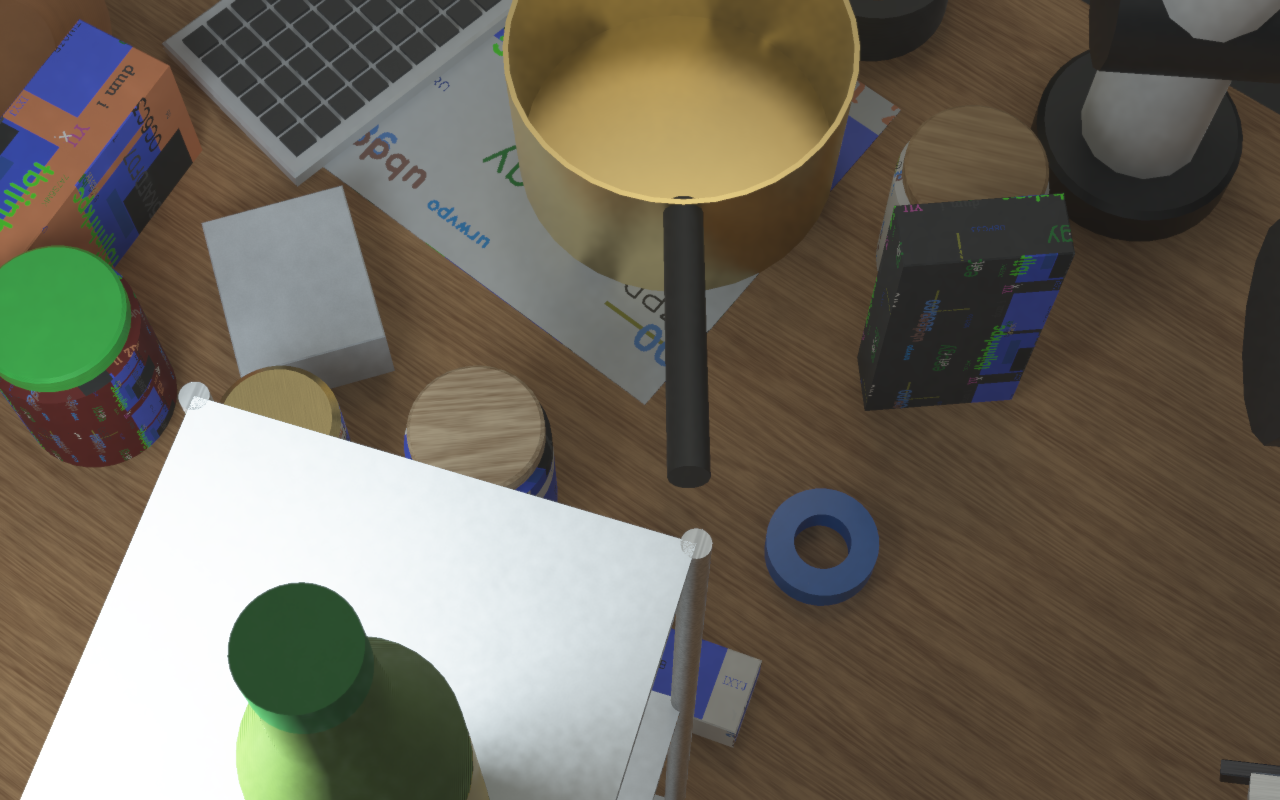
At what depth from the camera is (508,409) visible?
3.488 ft

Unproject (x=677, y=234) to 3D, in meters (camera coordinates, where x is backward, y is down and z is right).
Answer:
(-1.092, -0.089, 0.020)

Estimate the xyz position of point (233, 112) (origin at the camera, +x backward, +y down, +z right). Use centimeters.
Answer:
(-124.3, -17.5, -24.8)

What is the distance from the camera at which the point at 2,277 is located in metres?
1.080

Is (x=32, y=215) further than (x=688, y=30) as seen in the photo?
No

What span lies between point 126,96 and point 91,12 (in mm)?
147

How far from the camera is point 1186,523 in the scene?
1.155 meters

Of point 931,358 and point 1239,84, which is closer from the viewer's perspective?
point 931,358

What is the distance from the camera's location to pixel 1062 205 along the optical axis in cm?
102.2

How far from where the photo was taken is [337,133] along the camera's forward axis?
123.7 cm

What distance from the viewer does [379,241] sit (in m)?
1.224

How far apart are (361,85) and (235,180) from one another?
9.6cm

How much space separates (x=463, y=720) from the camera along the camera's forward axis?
0.532m

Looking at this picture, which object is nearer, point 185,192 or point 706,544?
point 706,544

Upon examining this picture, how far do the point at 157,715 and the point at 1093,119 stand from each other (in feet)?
2.362

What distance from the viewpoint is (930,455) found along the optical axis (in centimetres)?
117.1

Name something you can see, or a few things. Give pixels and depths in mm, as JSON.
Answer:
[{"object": "box", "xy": [298, 289], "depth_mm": 1157}]

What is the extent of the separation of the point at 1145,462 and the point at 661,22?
40.3 cm
